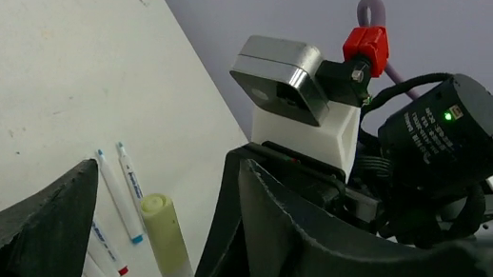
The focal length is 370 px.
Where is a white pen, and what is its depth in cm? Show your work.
Pixel: (129, 218)
Endpoints: (100, 150), (140, 241)
Apparent size = sqrt((140 - 100)^2 + (241 - 150)^2) = 99 px
Actual size: about 11.2 cm
Depth = focal length * actual size / apparent size = 370 * 11.2 / 99 = 41.9 cm
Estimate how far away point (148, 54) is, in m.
0.616
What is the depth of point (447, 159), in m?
0.197
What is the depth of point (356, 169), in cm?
22.4
